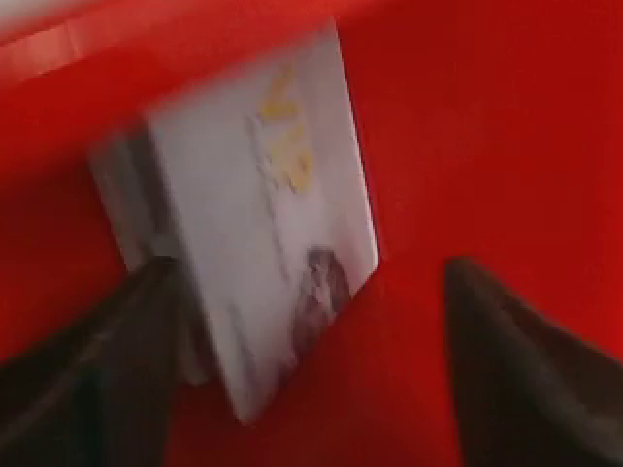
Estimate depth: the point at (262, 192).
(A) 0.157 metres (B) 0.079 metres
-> (A)
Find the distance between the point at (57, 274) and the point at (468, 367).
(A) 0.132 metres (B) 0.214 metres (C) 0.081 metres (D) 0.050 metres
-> (C)
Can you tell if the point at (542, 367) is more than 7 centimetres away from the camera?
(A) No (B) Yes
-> (B)
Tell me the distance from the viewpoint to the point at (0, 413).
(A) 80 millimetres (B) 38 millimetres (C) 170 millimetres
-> (A)
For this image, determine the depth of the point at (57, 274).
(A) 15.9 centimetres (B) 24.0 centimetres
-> (A)
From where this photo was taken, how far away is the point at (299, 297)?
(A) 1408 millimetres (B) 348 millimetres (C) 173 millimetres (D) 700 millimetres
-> (C)
